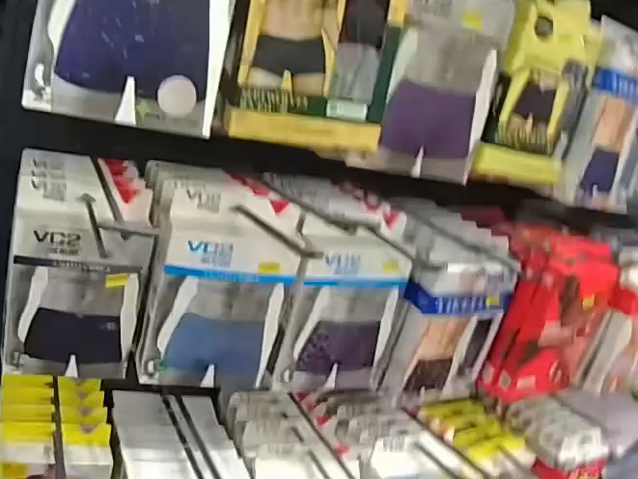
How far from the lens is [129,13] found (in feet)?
1.15

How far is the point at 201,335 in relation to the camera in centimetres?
57.8

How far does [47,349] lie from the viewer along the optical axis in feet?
1.79

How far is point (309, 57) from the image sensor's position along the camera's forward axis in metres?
0.46

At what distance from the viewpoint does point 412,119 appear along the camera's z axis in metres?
0.54

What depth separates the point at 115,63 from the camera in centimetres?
36.0

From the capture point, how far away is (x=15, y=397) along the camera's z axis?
634 millimetres

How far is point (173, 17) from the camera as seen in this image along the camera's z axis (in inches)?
14.32

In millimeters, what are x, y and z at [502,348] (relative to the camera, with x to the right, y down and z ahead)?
(232, 144, 725)

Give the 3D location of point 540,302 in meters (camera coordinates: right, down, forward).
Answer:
(0.271, 0.086, 0.694)

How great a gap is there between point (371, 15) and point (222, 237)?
23.8cm

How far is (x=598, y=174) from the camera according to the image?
0.64 metres

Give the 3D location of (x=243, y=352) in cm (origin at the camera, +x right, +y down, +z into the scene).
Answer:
(-7.5, 11.9, 60.9)
